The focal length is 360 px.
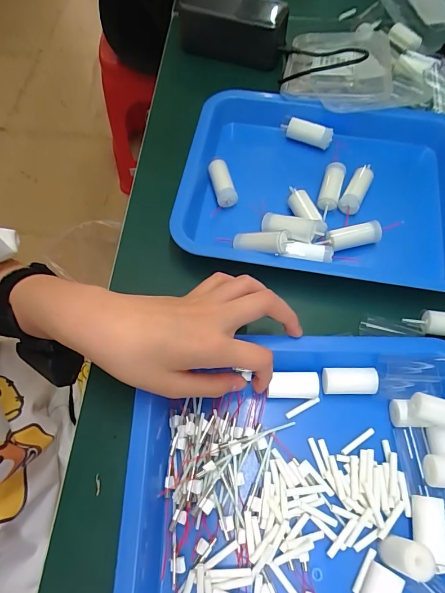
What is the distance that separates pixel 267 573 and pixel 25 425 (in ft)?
0.896

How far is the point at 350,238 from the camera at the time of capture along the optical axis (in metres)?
0.349

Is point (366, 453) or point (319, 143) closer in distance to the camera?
point (366, 453)

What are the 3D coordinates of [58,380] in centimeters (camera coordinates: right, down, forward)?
(-14.4, 7.5, 31.0)

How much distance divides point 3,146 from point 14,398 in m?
1.461

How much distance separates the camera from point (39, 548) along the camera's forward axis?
36.1cm

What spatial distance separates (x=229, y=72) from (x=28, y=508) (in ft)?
1.907

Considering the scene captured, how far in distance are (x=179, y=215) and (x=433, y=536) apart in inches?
12.78

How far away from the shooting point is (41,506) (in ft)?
1.198

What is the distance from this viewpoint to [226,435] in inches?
10.57

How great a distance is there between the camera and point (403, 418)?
0.865ft

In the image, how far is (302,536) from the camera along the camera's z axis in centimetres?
23.3

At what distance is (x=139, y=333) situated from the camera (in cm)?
23.0

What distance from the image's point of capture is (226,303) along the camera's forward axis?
25.3 centimetres

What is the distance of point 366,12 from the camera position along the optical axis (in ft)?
1.739

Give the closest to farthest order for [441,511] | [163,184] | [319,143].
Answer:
[441,511], [319,143], [163,184]

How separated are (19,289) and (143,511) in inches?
7.61

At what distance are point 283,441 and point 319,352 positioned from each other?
75 millimetres

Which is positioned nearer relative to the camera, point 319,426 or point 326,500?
point 326,500

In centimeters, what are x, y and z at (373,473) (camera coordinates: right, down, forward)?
(11.1, 13.1, 25.2)

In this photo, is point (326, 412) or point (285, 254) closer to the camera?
point (326, 412)

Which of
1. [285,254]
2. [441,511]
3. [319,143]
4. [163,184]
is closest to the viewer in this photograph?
[441,511]

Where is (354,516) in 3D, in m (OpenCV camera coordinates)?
(0.094, 0.157, 0.241)
